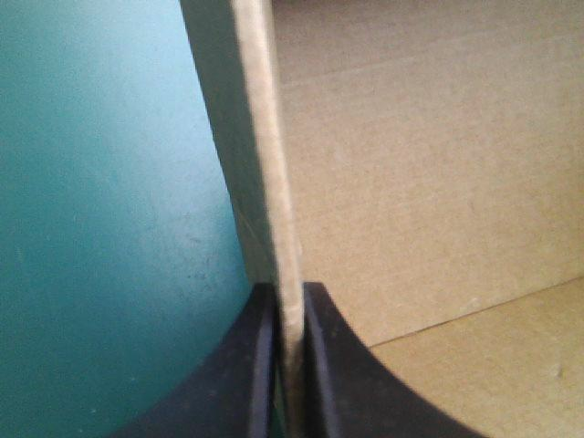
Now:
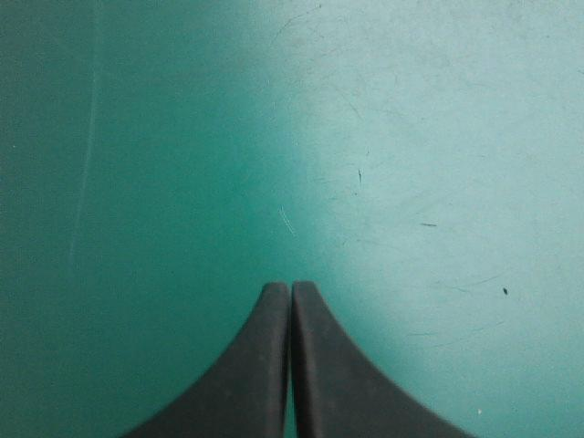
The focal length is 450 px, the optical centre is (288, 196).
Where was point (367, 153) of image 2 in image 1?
out of view
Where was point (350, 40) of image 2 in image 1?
out of view
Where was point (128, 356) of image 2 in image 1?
out of view
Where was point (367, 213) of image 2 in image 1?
out of view
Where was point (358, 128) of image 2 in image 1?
out of view
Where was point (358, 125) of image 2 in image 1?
out of view
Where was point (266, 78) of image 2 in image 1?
out of view
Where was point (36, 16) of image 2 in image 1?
out of view
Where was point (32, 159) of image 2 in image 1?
out of view
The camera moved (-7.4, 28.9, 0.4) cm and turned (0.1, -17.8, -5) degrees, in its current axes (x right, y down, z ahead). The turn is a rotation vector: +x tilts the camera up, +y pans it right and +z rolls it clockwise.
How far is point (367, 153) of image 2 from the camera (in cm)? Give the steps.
In image 1: out of view, so can't triangulate
Depth by eye ≈ 29.3 cm
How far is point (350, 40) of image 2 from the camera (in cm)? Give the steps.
In image 1: out of view, so can't triangulate
Depth by eye ≈ 31.0 cm
